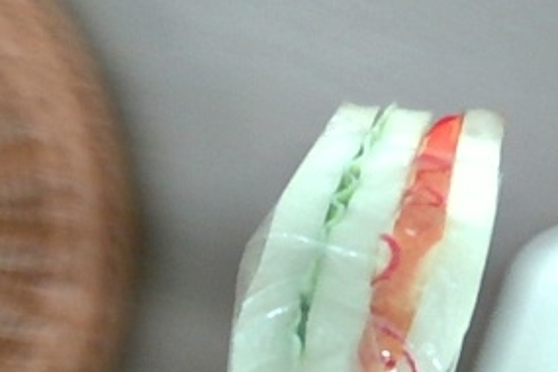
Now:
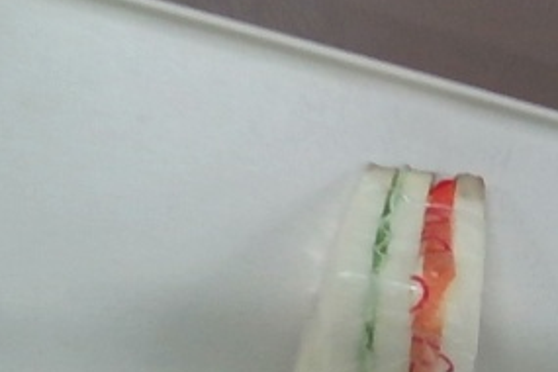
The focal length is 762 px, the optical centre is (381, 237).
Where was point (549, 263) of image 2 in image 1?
out of view
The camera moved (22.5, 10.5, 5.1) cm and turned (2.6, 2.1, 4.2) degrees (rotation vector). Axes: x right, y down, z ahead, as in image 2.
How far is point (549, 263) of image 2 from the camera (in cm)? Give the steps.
Match in image 1: out of view, so can't triangulate
Estimated depth ≈ 30.5 cm
